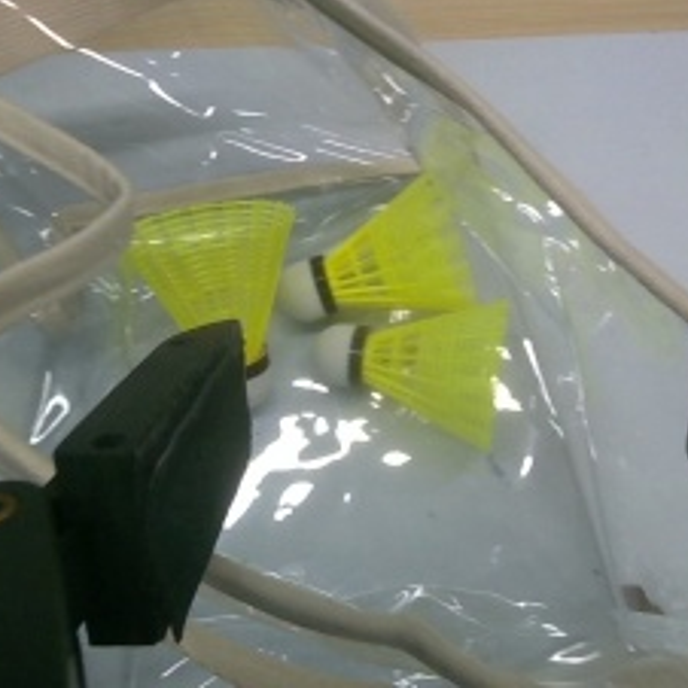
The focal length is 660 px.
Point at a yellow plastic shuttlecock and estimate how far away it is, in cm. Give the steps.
Pixel: (430, 360)
Edges: (319, 352), (494, 376)
Size in the image = √((494 - 319)² + (376 - 352)²) = 177 px
True size ≈ 7.4 cm
Depth = focal length × true size / size in the image = 660 × 7.4 / 177 = 27.6 cm
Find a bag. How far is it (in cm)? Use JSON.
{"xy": [442, 537], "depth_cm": 27.9}
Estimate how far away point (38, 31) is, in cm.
23.9
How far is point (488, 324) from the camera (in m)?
0.262
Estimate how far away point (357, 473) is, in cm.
28.0
